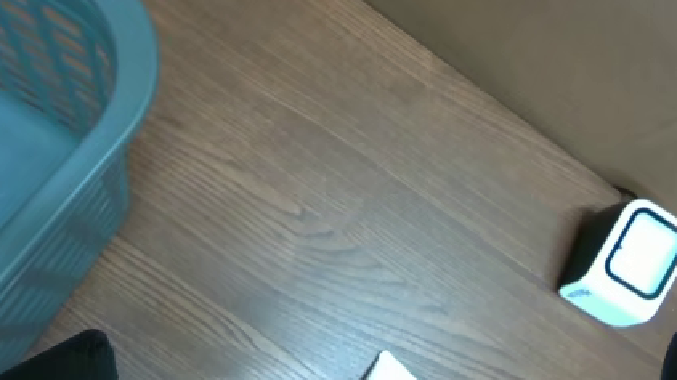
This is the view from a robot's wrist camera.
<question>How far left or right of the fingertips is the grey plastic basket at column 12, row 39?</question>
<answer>For the grey plastic basket at column 12, row 39: 25.0cm left.</answer>
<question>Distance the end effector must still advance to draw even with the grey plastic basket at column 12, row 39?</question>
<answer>28.3cm or so.</answer>
